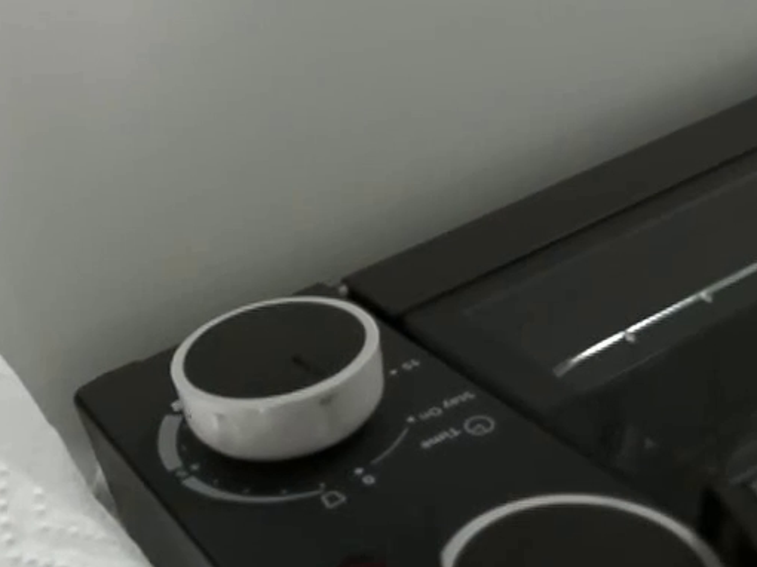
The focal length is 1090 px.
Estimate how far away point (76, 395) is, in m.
0.252
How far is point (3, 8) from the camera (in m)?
0.239
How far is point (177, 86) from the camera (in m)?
0.264
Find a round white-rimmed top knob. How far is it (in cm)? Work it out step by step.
Pixel: (281, 362)
Opposite edges: (183, 409), (380, 348)
Apparent size = √((380 - 183)² + (409 - 348)²) = 206 px
Real size ≈ 4.0 cm
Depth = focal length · real size / apparent size = 1090 · 4.0 / 206 = 21.2 cm
